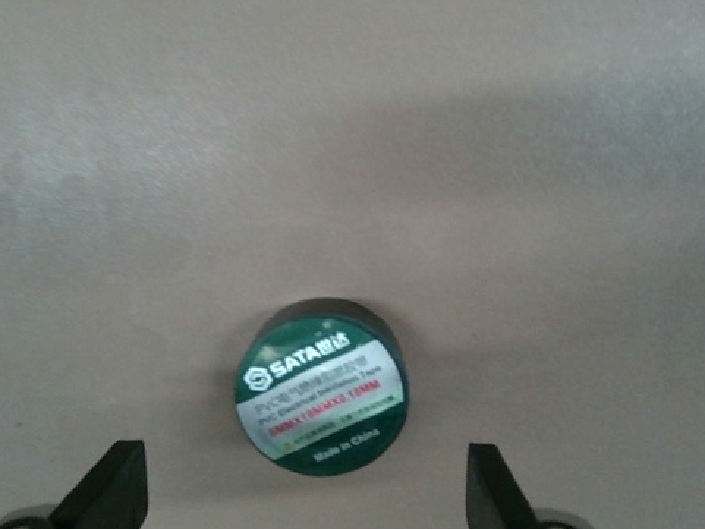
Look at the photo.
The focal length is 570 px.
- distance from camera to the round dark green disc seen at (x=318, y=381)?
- Estimated at 16.4cm.
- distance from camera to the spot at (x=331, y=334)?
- Estimated at 16.2cm.
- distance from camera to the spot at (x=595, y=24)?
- Estimated at 16.5cm.
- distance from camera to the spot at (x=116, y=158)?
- Estimated at 17.3cm.
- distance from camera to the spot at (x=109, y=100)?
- Estimated at 17.0cm.
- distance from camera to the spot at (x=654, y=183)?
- Estimated at 17.3cm.
